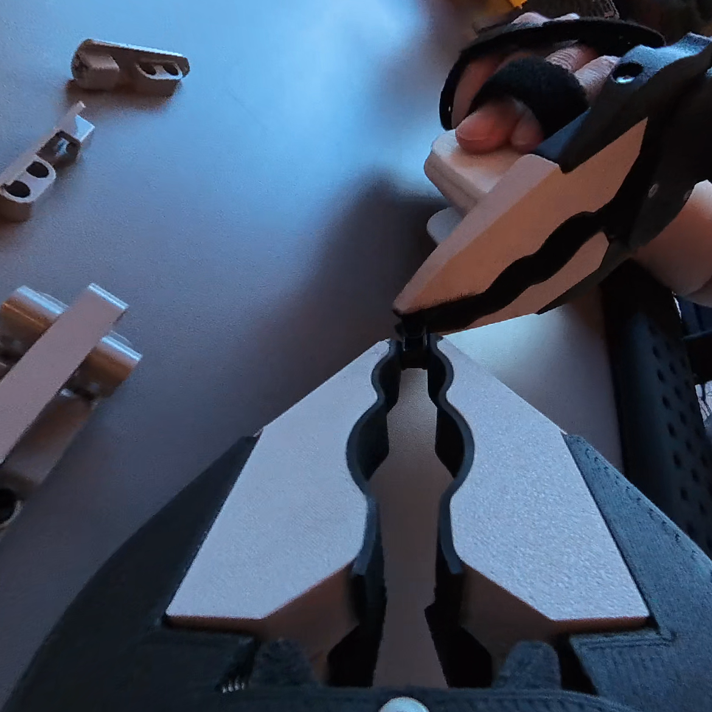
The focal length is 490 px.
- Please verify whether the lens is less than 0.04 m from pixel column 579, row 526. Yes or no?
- No.
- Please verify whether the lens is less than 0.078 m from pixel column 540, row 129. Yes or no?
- No.
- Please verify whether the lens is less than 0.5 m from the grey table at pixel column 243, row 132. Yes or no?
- Yes.
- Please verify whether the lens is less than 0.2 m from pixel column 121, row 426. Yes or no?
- Yes.
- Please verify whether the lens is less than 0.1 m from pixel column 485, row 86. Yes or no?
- No.
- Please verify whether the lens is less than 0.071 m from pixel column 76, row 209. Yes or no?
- No.
